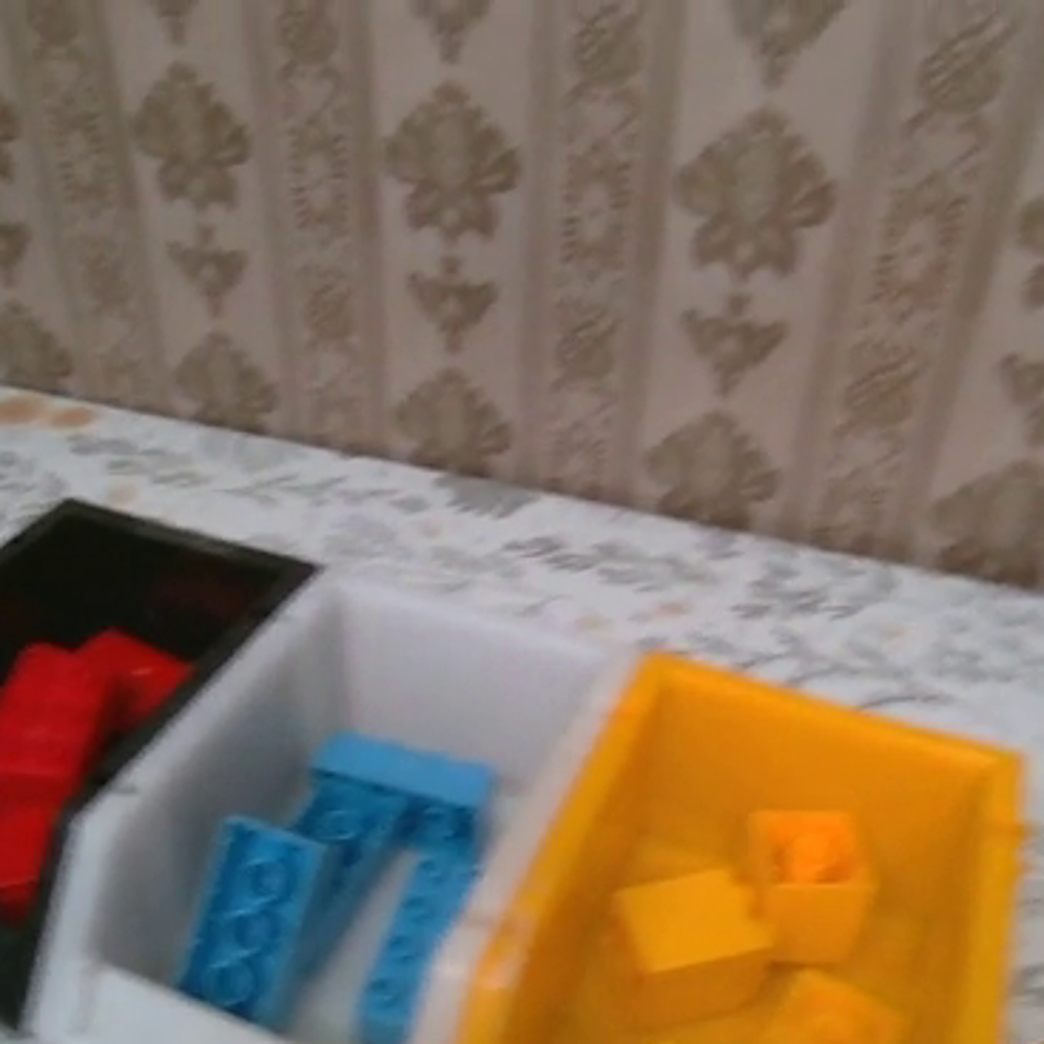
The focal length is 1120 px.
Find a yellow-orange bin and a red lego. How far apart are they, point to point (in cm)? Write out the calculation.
Yellow-orange bin: pixel (706, 746), depth ≈ 36.3 cm
Red lego: pixel (29, 755), depth ≈ 37.3 cm
Offset across the image ≈ 22.6 cm
Depth offset = 37.3 − 36.3 = 1.0 cm
Distance = √(offset across the image² + depth offset²) = √(22.6² + 1.0²) = 22.6 cm
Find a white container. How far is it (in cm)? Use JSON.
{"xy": [365, 655], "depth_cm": 40.7}
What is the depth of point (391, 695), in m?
0.416
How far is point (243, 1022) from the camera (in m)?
0.321
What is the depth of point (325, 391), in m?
0.620
